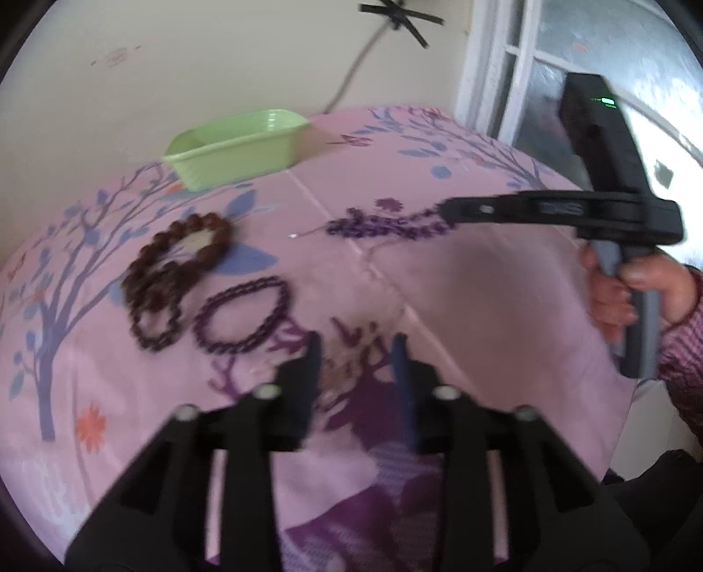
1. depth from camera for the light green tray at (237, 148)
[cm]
23.6 centimetres
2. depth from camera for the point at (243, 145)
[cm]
23.7 centimetres
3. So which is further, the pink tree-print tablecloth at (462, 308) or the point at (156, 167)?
the point at (156, 167)
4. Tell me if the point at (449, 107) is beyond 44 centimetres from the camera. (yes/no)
yes
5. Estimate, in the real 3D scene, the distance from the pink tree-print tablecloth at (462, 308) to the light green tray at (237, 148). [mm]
253 millimetres
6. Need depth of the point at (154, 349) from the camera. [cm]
12.8 centimetres
